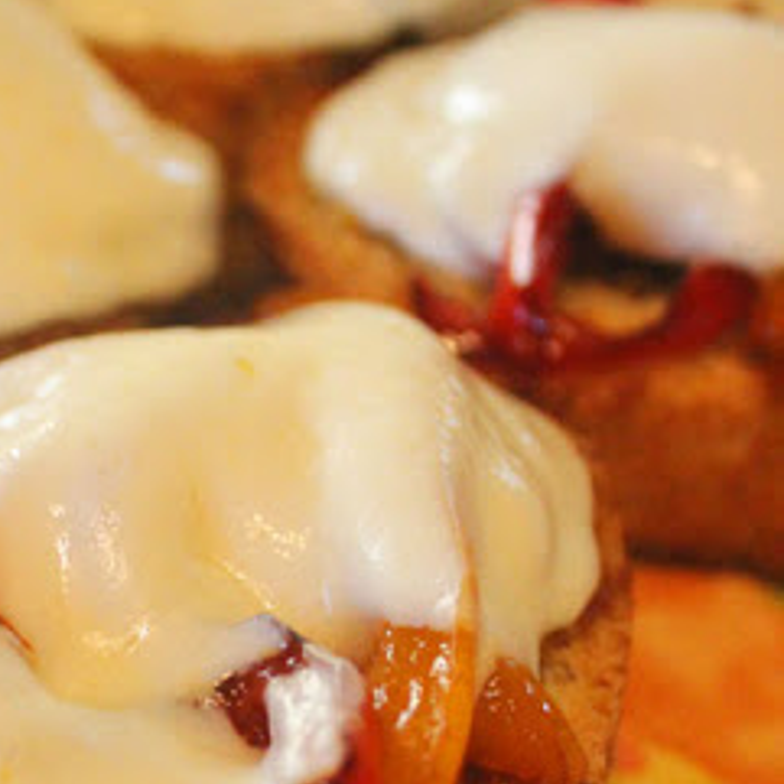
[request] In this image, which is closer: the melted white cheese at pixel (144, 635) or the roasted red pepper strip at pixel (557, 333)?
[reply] the melted white cheese
